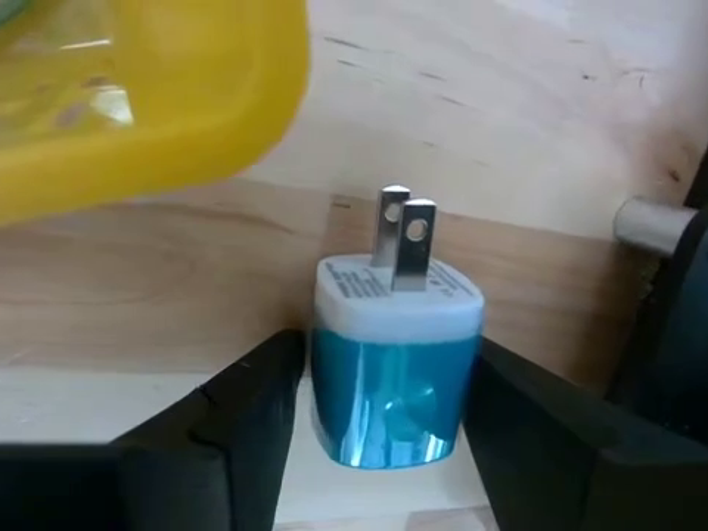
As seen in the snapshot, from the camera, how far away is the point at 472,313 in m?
0.087

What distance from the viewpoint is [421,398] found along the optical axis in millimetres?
86

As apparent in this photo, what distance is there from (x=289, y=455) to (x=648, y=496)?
0.082 meters

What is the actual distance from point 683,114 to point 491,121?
0.053 meters

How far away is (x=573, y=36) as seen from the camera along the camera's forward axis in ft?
0.340

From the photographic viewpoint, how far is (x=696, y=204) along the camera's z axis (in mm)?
126

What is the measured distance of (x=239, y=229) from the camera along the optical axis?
0.307 feet

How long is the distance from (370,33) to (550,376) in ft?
0.228

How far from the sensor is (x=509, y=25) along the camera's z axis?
3.87 inches

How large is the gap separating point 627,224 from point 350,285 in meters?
0.076

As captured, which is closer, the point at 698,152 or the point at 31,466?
the point at 31,466

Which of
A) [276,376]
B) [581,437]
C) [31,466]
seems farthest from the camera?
[276,376]

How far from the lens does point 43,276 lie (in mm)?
84

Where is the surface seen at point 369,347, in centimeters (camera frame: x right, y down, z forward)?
(0.3, 1.4, 8.3)

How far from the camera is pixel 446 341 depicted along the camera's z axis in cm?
8.5

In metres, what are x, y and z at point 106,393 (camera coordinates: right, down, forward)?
(-0.051, 0.026, 0.095)

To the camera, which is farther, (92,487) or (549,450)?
(549,450)
